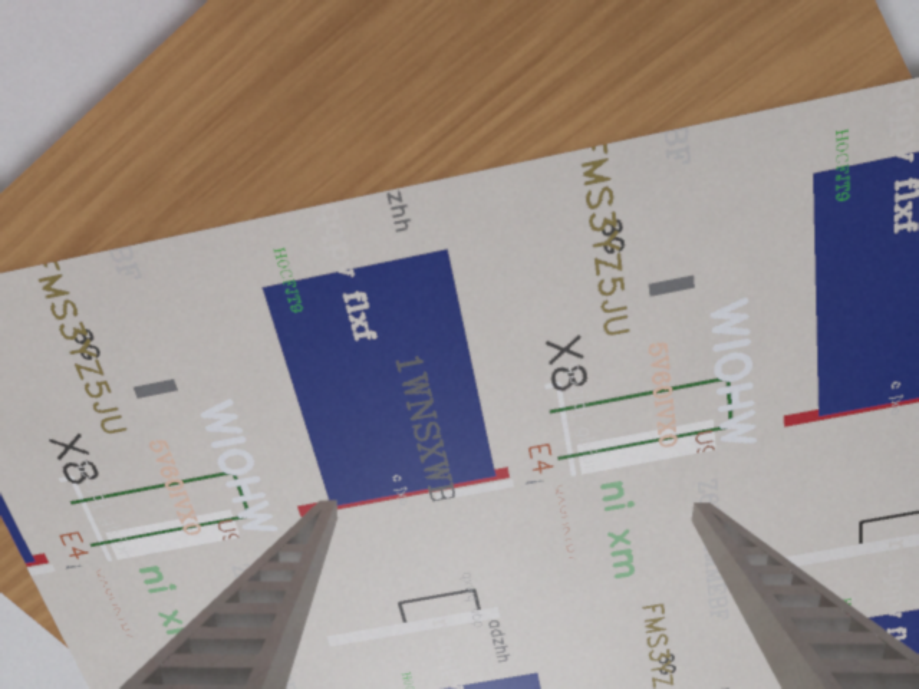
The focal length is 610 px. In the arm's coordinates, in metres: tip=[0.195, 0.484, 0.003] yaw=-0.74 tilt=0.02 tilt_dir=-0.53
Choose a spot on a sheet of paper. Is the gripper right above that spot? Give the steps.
Sheet of paper: pixel (493, 409)
Spot straight below the gripper: (493, 385)
Offset right in the picture: about 0.000 m
Offset up in the picture: about -0.008 m
Picture right, in the arm's axes = (cos(yaw), sin(yaw)) = (cos(-0.74), sin(-0.74)) = (0.738, -0.674)
Picture up, in the arm's axes = (-sin(yaw), cos(yaw)) = (0.674, 0.738)
Move = offset right * picture right + offset up * picture up = 0.000 * (0.738, -0.674) + (-0.008) * (0.674, 0.738) = (-0.005, -0.006) m
New position = tip + move = (0.195, 0.484) + (-0.005, -0.006) = (0.190, 0.478) m
Length of the move = sqrt((-0.005)^2 + (-0.006)^2) = 0.008 m
Lined up (within 0.02 m)? 0.008 < 0.02, so yes
